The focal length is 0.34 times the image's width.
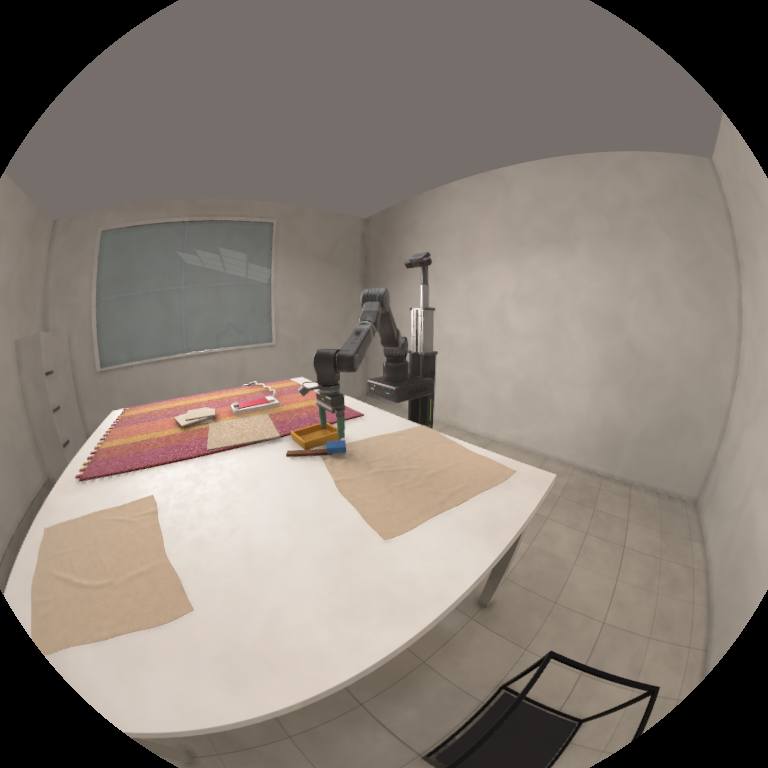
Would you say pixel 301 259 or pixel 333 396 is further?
pixel 301 259

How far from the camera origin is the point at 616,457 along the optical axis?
1538mm

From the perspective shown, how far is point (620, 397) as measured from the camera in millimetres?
1497

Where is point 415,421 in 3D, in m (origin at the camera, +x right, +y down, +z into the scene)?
(0.196, 0.233, 1.614)

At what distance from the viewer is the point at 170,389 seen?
232.6 centimetres

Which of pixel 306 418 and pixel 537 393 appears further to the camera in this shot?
pixel 537 393

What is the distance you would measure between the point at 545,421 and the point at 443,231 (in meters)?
2.263

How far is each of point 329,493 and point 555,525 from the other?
1505 mm

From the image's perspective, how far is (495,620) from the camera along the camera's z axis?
73.7cm

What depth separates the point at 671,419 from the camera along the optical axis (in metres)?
1.130

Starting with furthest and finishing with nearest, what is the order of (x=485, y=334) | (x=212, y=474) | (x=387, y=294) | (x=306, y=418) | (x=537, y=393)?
(x=485, y=334) → (x=537, y=393) → (x=306, y=418) → (x=387, y=294) → (x=212, y=474)

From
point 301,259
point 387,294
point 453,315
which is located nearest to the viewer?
point 387,294

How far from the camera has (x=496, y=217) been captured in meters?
2.046

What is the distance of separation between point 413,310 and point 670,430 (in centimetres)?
223.6

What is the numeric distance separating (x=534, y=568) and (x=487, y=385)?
1.831 meters

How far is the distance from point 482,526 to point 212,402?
1.532m

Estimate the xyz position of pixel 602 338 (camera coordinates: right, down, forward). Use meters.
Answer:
(1.744, -0.363, 1.564)

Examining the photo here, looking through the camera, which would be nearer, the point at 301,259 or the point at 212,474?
the point at 212,474

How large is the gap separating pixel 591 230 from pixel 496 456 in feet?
6.811

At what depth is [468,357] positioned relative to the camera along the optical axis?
2648mm

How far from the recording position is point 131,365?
77.07 inches

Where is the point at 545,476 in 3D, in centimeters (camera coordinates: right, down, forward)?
(49.6, 28.4, 66.7)

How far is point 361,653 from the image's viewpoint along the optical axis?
236 mm
